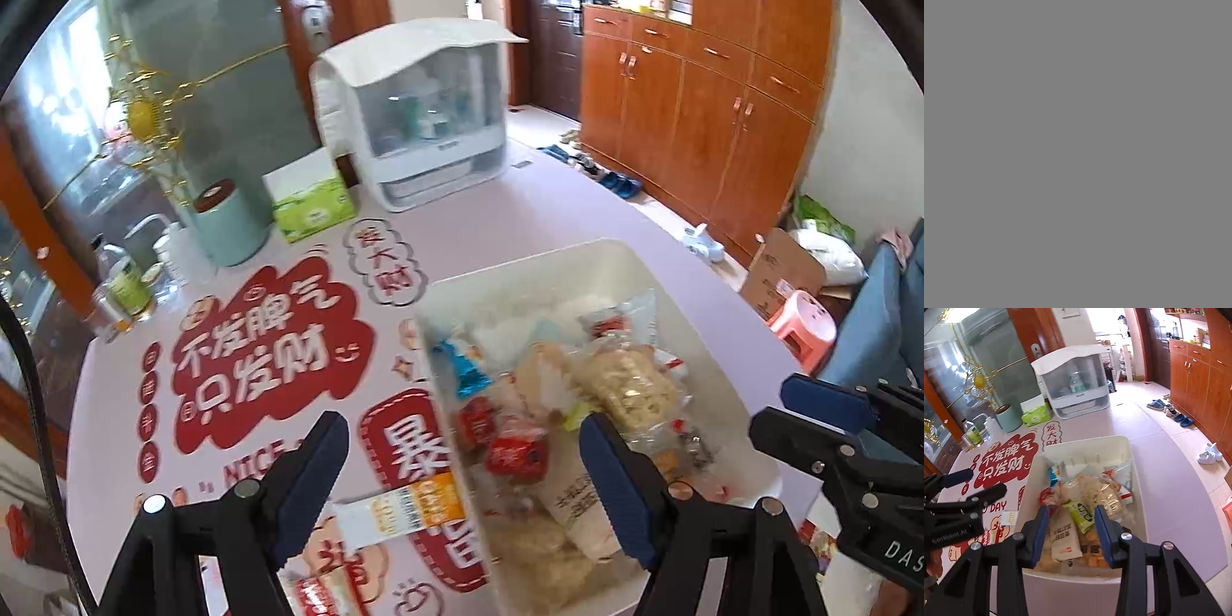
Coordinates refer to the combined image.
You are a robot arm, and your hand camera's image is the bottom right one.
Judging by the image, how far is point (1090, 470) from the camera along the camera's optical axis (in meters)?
0.374

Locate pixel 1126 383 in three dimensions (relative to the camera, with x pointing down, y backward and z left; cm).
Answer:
(-164.2, -258.4, -101.6)

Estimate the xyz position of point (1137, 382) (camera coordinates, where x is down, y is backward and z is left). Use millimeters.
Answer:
(-1684, -2540, -1256)

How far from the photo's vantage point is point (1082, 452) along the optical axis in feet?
1.282

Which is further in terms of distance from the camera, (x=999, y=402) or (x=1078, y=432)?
(x=999, y=402)

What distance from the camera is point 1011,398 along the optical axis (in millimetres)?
682

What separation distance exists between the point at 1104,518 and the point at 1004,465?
0.525 m

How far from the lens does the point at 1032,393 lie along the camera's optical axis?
691 mm

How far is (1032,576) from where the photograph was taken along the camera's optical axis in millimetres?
238

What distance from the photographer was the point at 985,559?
0.055 m

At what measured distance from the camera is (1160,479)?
0.330 metres

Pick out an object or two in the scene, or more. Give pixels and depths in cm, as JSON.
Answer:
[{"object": "green packet", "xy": [1081, 515], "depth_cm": 26.7}, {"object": "white pouch", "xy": [1063, 537], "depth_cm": 24.3}, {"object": "white plastic bin", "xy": [1085, 443], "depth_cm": 36.7}]

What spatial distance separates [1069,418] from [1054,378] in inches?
7.42

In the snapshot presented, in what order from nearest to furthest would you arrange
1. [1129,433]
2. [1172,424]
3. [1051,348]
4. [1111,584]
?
[1111,584]
[1129,433]
[1051,348]
[1172,424]

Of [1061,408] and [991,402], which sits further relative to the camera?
[991,402]

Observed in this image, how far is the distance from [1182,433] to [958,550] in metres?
2.047

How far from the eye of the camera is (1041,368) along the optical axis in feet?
1.419

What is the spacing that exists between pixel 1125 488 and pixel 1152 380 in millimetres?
3271
